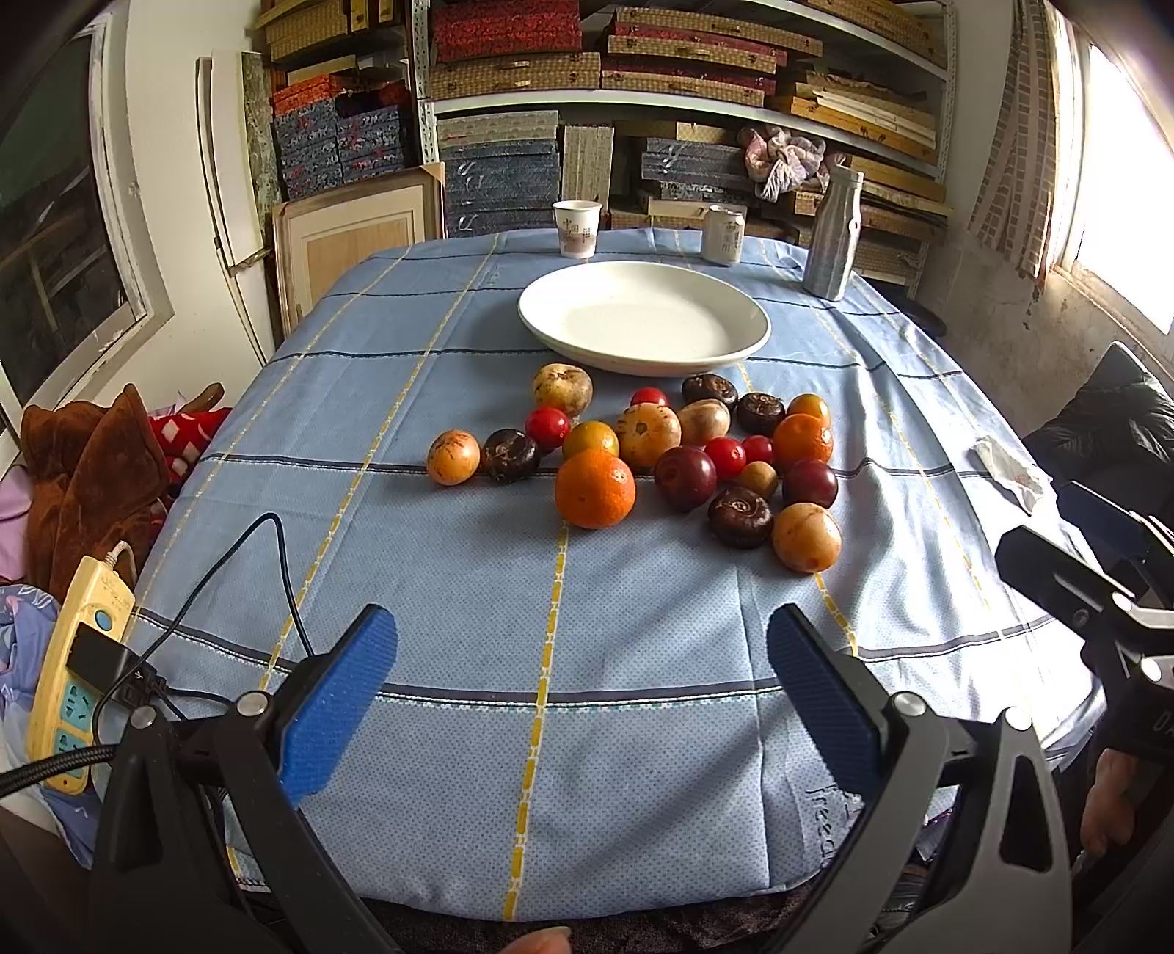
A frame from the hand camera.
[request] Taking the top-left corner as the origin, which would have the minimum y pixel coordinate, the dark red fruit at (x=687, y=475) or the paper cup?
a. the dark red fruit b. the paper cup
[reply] b. the paper cup
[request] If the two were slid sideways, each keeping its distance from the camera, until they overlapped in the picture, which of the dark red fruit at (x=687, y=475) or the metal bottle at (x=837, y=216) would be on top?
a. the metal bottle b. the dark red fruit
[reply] b. the dark red fruit
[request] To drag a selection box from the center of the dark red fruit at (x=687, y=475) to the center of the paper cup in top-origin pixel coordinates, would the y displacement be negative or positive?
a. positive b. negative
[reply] b. negative
